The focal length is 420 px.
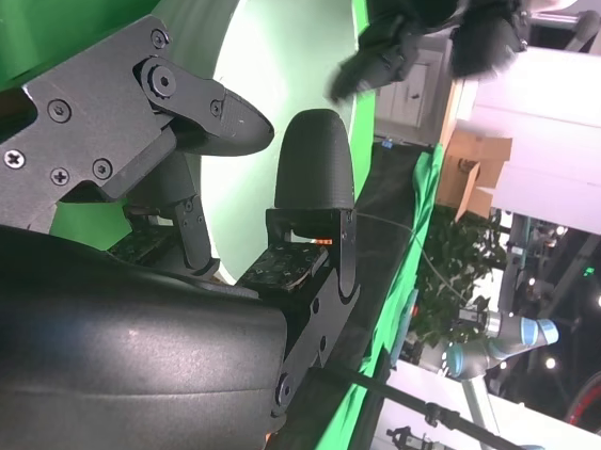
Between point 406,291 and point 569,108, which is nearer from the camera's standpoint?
point 406,291

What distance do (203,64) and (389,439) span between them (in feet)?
4.906

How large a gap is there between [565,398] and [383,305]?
5029mm

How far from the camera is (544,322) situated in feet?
3.912

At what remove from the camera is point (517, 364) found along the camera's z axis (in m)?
4.974

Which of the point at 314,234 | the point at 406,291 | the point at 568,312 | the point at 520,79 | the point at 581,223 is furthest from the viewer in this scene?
the point at 568,312

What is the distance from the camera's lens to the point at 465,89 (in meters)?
2.080

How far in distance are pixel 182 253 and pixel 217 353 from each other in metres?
0.094

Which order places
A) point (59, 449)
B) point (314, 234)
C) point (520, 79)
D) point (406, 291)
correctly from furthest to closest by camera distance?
point (520, 79) → point (406, 291) → point (314, 234) → point (59, 449)

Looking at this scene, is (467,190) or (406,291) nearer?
(406,291)

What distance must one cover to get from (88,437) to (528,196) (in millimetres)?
2857

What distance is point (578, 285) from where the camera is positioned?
469.9 cm

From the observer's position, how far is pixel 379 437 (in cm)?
142.9

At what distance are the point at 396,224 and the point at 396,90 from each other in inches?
49.08

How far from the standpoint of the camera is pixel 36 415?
0.061m

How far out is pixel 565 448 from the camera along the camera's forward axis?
5.145 ft

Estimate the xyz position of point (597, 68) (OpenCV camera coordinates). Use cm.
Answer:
(142.1, -75.0, 196.6)

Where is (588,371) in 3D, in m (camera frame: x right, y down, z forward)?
(3.191, 1.626, 4.638)

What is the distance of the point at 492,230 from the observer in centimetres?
446.6

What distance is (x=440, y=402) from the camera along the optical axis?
168.8 centimetres

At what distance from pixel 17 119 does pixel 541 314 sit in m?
5.671

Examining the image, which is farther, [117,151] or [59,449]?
[117,151]

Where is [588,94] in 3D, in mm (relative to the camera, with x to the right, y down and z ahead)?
(1437, -653, 2050)
